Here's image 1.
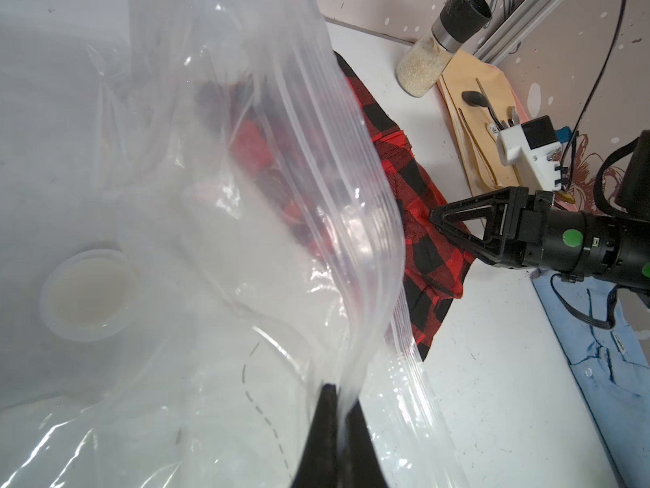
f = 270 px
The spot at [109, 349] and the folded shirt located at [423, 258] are 11 inches apart.
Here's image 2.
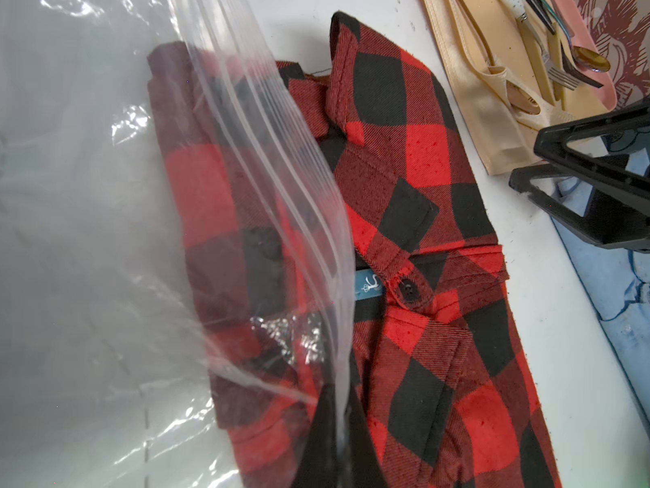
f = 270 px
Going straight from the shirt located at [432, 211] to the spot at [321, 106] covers 4 inches.
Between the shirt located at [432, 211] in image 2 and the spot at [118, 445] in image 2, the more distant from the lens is the shirt located at [432, 211] in image 2.
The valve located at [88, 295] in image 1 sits 7 inches from the camera.
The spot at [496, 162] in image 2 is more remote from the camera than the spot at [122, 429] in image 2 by 5 inches.
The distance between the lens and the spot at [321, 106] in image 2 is 6 inches.
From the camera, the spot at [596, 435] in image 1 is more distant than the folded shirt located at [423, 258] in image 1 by 3 inches.
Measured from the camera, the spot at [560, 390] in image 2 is 9 inches away.
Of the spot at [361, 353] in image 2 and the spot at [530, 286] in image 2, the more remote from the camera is the spot at [530, 286] in image 2.
